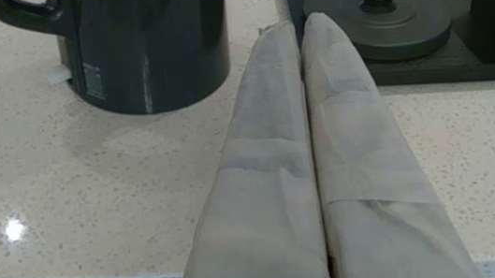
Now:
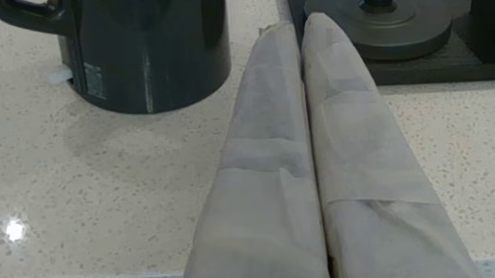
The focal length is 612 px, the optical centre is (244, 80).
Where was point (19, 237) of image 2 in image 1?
[17, 238]
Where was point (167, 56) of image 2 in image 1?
[166, 56]
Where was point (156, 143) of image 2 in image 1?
[155, 144]
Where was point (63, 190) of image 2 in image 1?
[62, 191]
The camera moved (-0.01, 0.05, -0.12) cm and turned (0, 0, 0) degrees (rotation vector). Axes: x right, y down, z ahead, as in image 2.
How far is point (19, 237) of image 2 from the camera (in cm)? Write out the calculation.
Match in image 1: (17, 238)
Lens distortion: small
Without the rotation = (17, 238) rotated by (0, 0, 0) degrees = (17, 238)
Disparity in x = 17 - 19 = -2 px, too small to triangulate
Estimated depth: about 38.7 cm
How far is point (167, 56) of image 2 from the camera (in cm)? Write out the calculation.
Match in image 1: (166, 56)
Lens distortion: small
Without the rotation = (166, 56) rotated by (0, 0, 0) degrees = (166, 56)
Disparity in x = 166 - 167 = -1 px, too small to triangulate
Estimated depth: about 46.8 cm
